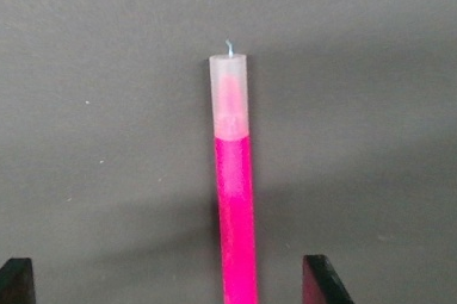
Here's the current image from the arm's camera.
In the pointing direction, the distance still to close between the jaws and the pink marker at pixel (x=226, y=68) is 4.4 centimeters.
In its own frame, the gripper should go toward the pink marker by 2.2 centimeters to the right and 7.8 centimeters up.
